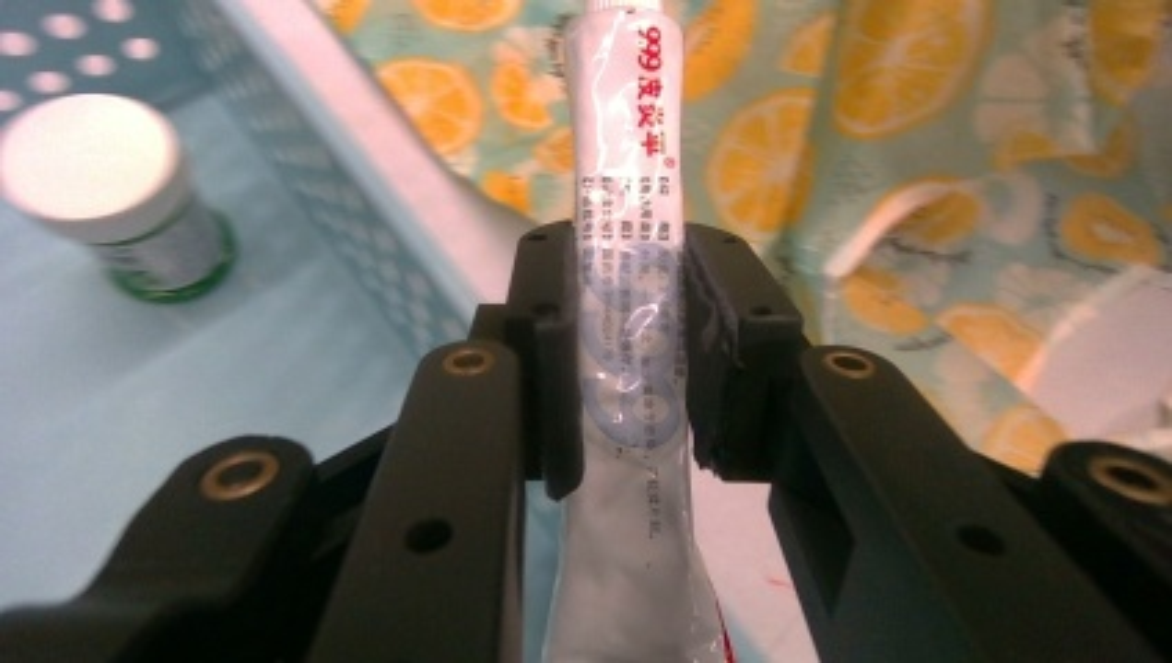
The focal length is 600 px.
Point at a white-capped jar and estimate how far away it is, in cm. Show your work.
Location: (95, 178)
Edge pixels: (84, 241), (170, 126)
Size in the image = √((170 − 84)² + (241 − 126)²) = 144 px
Physical size ≈ 3.8 cm
Depth = focal length × physical size / size in the image = 600 × 3.8 / 144 = 15.8 cm
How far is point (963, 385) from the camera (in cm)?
20.2
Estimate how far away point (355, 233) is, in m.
0.172
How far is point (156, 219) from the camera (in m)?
0.163
